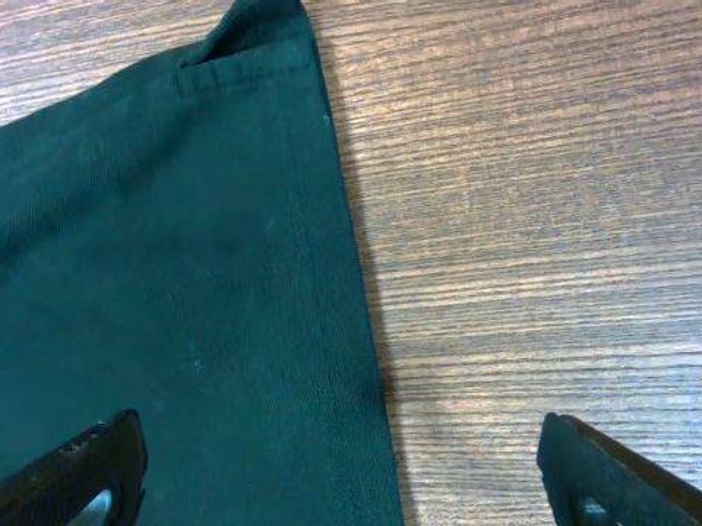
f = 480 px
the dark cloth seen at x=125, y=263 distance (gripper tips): 117 millimetres
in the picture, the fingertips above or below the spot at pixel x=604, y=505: above
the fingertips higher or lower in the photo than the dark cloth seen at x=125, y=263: lower
